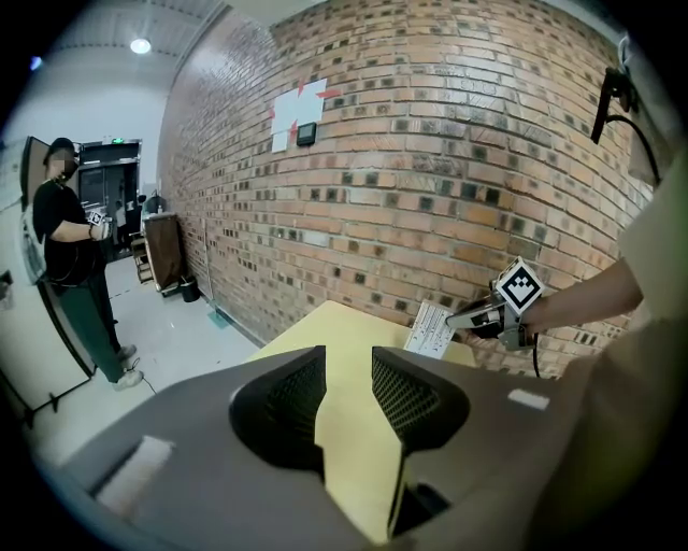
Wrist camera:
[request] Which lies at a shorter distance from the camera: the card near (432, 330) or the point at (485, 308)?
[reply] point at (485, 308)
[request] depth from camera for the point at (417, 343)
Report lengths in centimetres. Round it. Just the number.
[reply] 34
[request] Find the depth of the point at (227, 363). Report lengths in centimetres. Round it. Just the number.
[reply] 102
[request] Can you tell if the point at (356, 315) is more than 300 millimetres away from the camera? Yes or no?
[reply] Yes.
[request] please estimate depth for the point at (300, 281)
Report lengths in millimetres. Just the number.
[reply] 770
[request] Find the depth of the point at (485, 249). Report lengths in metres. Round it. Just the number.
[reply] 0.40
